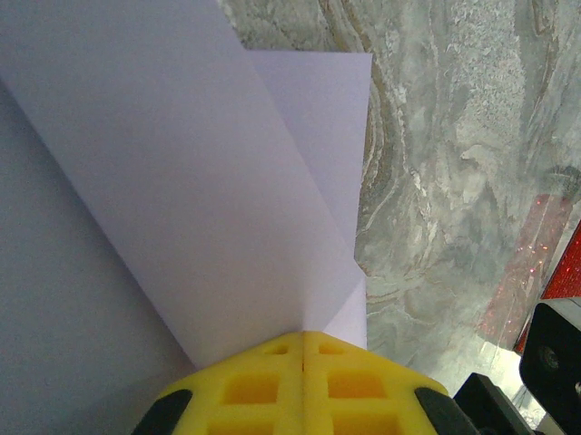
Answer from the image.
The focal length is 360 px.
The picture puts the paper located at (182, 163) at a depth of 60 mm.
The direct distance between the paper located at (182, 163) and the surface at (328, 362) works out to 48 mm.
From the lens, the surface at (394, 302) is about 141 mm away.
